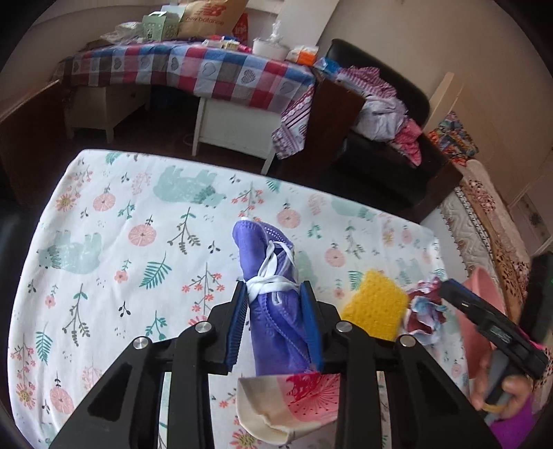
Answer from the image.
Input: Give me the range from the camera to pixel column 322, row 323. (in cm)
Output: That's 8 cm.
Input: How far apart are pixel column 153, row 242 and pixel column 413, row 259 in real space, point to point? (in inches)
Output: Around 12 in.
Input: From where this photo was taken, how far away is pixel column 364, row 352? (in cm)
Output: Approximately 6 cm.
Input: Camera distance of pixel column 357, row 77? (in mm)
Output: Looks like 874 mm.
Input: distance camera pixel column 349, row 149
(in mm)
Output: About 777 mm from the camera.
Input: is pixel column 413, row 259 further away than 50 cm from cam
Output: no
